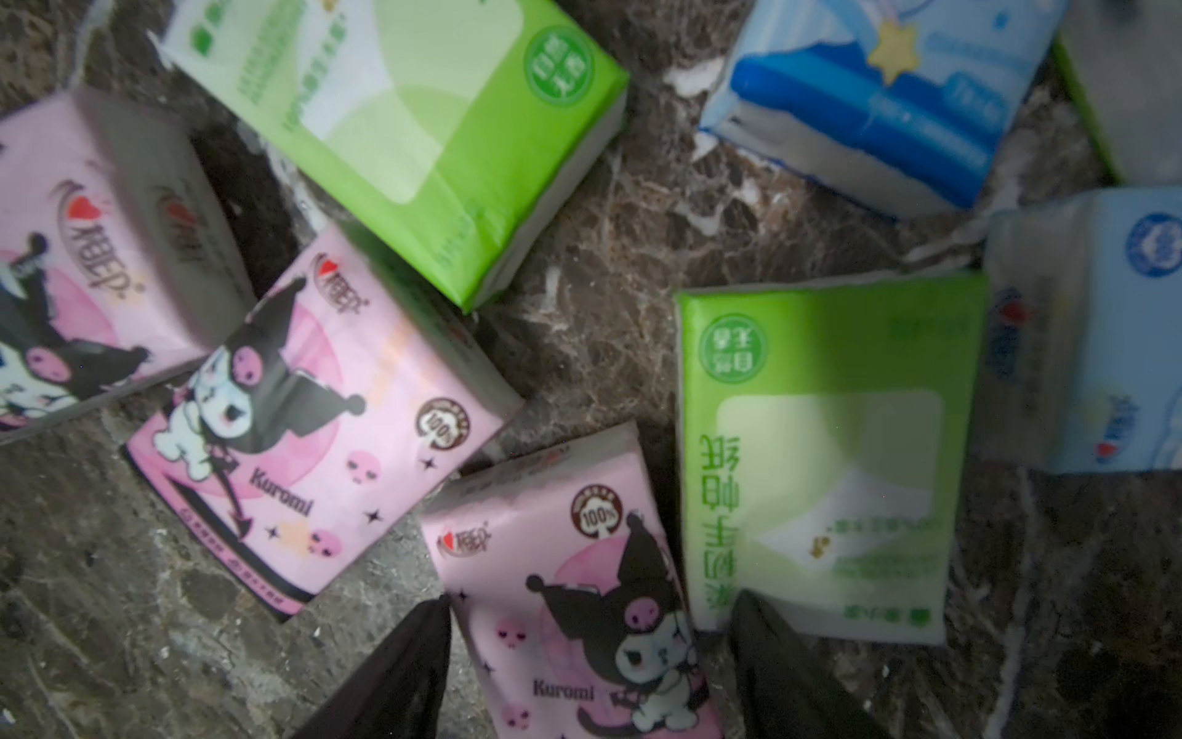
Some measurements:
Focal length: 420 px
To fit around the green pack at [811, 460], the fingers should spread 53 mm.
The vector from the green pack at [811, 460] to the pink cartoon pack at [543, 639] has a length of 67 mm.
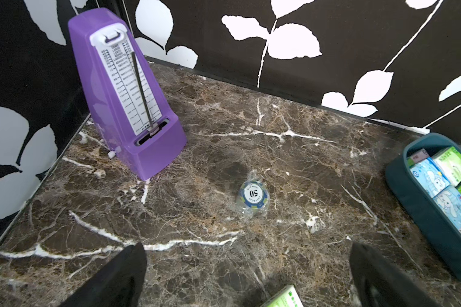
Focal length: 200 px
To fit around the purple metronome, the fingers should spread 92 mm.
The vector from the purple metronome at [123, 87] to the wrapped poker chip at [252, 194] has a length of 198 mm.
